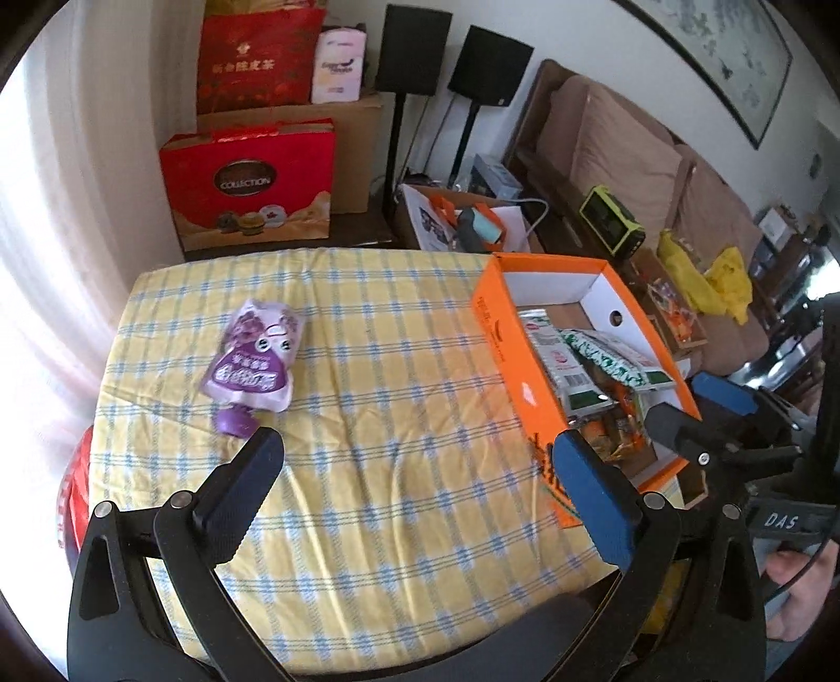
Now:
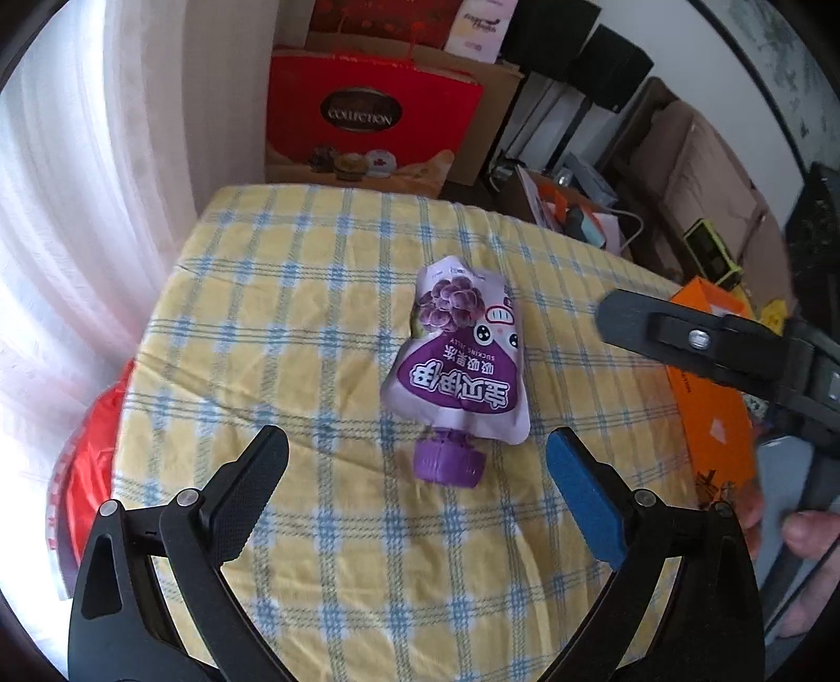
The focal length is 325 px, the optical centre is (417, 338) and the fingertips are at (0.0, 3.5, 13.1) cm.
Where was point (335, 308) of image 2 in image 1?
[195, 343]
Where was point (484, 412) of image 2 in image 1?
[258, 392]
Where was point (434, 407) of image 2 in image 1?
[228, 391]
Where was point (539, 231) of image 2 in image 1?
[356, 254]
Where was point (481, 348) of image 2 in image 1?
[260, 354]
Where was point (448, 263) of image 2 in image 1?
[246, 303]
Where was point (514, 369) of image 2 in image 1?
[281, 364]
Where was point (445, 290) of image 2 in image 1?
[240, 322]
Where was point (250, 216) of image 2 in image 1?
[154, 293]
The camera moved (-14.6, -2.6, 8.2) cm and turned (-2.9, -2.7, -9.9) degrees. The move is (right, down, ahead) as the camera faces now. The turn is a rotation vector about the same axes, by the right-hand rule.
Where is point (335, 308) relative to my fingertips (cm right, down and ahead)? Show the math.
In image 1: (195, 343)
Lens distortion: too large to triangulate
Depth ≈ 17.7 cm
Right of the camera = (x − centre x) × depth / focal length = (335 − 417) × 17.7 / 325 = -4.5 cm
Down from the camera = (y − centre y) × depth / focal length = (308 − 338) × 17.7 / 325 = -1.6 cm
From the fingertips = (right, down, depth) − fingertips = (-4.5, -1.6, 17.7) − (0.0, 3.5, 13.1) = (-4.5, -5.1, 4.6) cm
Between the fingers? no
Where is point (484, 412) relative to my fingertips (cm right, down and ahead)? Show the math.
In image 1: (258, 392)
Lens distortion: too large to triangulate
Depth ≈ 14.6 cm
Right of the camera = (x − centre x) × depth / focal length = (484 − 417) × 14.6 / 325 = 3.0 cm
Down from the camera = (y − centre y) × depth / focal length = (412 − 338) × 14.6 / 325 = 3.3 cm
From the fingertips = (right, down, depth) − fingertips = (3.0, 3.3, 14.6) − (0.0, 3.5, 13.1) = (3.0, -0.2, 1.5) cm
Between the fingers? maybe
